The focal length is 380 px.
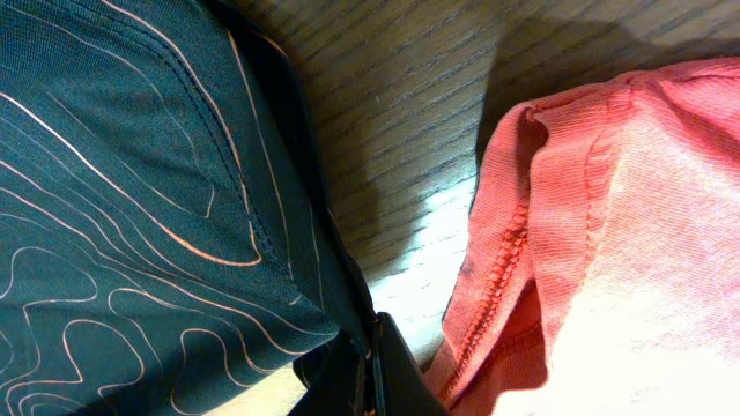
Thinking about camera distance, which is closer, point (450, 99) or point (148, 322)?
point (450, 99)

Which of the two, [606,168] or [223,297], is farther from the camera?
[223,297]

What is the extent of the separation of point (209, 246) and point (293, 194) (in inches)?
1.44

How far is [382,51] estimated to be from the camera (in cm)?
8.9

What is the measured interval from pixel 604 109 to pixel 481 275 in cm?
5.4

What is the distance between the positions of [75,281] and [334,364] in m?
0.14

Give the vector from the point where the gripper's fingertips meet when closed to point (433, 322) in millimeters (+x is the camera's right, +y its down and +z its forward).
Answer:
(24, 7, 40)

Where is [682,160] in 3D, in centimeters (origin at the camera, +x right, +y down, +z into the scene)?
(7.1, -1.0, 8.4)

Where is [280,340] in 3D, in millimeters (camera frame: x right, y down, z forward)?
(-32, 49, 137)

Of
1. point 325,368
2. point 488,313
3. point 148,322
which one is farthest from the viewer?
point 148,322

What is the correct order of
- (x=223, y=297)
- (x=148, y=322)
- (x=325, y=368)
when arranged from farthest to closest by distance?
(x=148, y=322) → (x=223, y=297) → (x=325, y=368)

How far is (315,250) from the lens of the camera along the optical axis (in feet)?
0.35

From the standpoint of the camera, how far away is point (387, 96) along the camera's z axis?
0.09m

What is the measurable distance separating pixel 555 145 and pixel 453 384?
0.09 m

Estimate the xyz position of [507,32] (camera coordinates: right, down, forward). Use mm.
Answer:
(31, -38, 82)

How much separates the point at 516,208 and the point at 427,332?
0.06 m

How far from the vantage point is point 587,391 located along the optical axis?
5.44 inches

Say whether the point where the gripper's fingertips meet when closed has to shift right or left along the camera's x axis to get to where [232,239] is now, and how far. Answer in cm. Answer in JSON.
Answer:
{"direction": "left", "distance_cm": 4.1}

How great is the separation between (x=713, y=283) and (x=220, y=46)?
0.15 m

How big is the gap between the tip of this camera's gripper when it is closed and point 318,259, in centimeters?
2.7

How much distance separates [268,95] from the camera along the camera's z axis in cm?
9.4

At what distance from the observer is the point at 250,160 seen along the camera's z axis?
0.10 m

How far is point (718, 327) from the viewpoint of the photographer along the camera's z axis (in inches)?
4.49

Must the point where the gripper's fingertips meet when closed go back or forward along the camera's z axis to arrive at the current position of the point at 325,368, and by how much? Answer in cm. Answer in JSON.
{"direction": "back", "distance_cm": 2.7}

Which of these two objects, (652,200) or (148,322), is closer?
(652,200)

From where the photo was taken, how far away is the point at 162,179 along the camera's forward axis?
0.11 meters

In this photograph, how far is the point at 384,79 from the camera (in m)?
0.09
